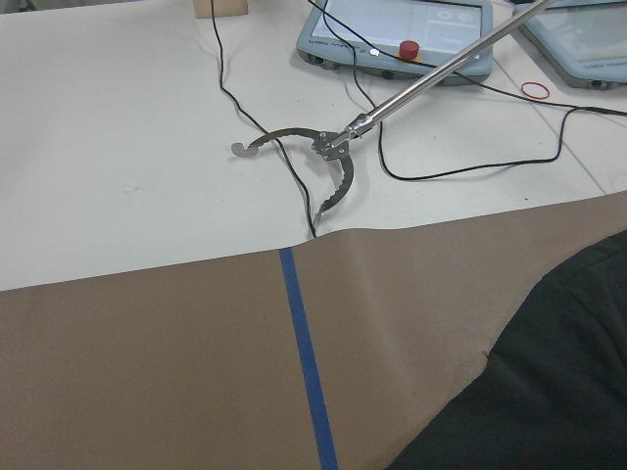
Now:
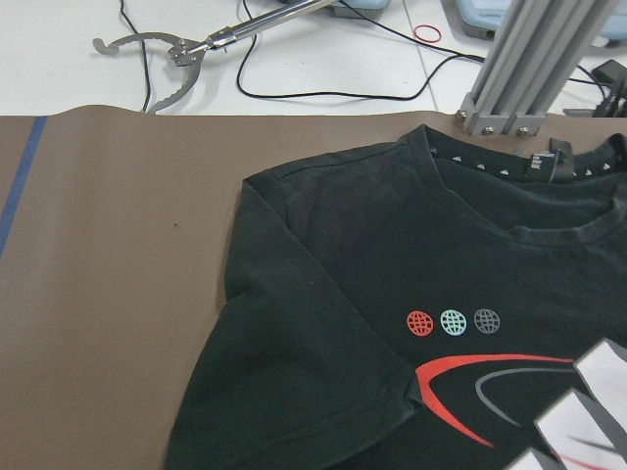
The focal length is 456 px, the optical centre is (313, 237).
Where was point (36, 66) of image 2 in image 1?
[178, 179]
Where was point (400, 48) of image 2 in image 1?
[517, 109]
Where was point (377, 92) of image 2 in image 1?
[520, 157]
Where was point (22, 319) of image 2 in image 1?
out of view
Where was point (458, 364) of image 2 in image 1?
out of view
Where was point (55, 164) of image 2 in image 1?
[329, 302]
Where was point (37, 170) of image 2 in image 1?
[315, 312]
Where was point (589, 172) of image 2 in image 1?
out of view
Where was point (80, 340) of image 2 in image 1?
out of view
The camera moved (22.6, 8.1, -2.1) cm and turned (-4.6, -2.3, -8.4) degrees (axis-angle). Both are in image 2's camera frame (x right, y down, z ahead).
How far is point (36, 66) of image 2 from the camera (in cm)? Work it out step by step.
In image 1: (178, 179)
Lens distortion: small
Without the rotation = (178, 179) rotated by (4.6, 2.3, 8.4) degrees = (208, 124)
Parallax in x = 208 - 36 = 172 px
Pixels from centre = 208 - 313 = -105 px
Depth = (focal length * move right - pixels from centre * move ahead) / parallax = (456 * 22.6 - (-105) * (-2.1)) / 172 = (10305.6 - 220.5) / 172 = 10085.1 / 172 = 58.6 cm
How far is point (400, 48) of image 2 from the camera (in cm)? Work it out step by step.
In image 1: (517, 109)
Lens distortion: small
Without the rotation = (517, 109) rotated by (4.6, 2.3, 8.4) degrees = (565, 100)
Parallax in x = 565 - 400 = 165 px
Pixels from centre = 565 - 313 = 252 px
Depth = (focal length * move right - pixels from centre * move ahead) / parallax = (456 * 22.6 - 252 * (-2.1)) / 165 = (10305.6 - (-529.2)) / 165 = 10834.8 / 165 = 65.7 cm
